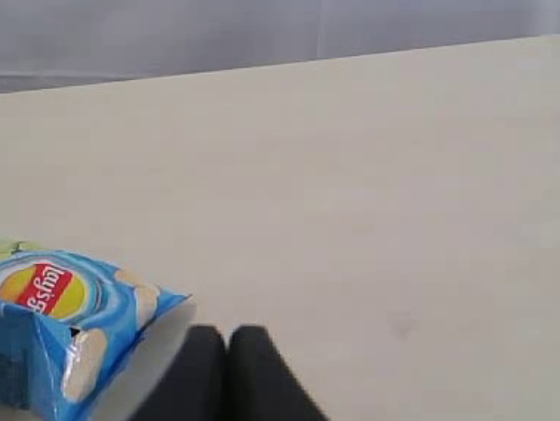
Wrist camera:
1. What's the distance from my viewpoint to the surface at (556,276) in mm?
405 mm
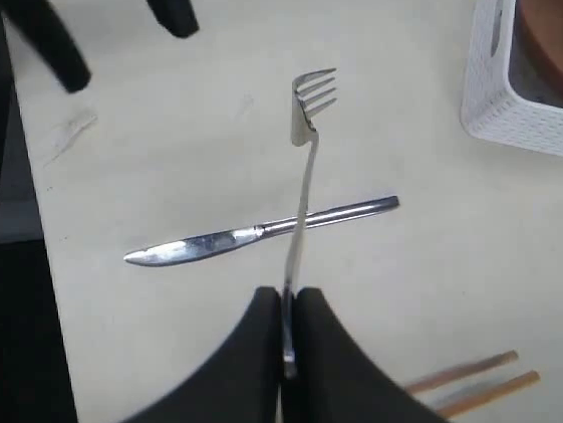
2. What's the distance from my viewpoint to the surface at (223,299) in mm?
368 mm
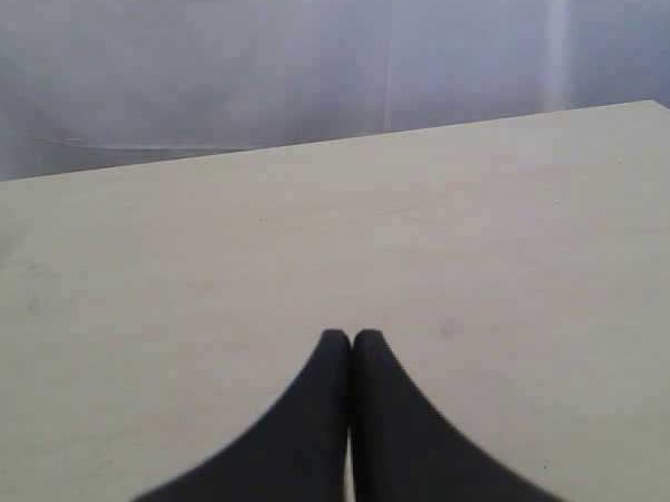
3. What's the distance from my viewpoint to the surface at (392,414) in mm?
82 mm
